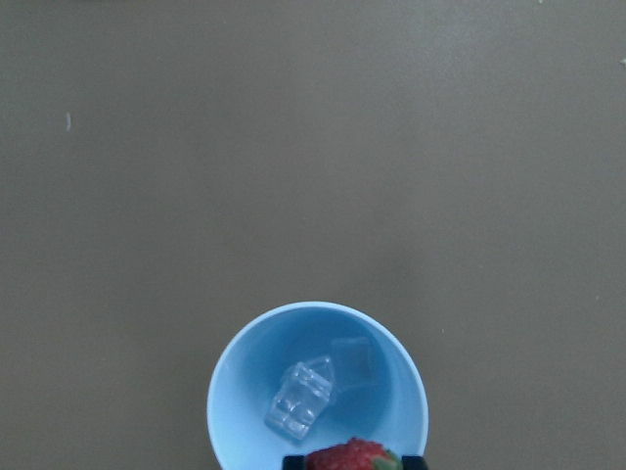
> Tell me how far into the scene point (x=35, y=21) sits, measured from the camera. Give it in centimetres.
28 cm
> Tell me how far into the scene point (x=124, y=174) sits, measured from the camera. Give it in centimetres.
27 cm
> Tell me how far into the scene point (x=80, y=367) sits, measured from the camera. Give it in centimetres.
25 cm
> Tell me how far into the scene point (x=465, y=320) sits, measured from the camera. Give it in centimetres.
24 cm
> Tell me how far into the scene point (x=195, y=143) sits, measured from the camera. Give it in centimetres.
26 cm
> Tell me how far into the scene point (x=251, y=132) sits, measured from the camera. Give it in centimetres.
26 cm
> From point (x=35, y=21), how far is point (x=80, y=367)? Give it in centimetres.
22 cm
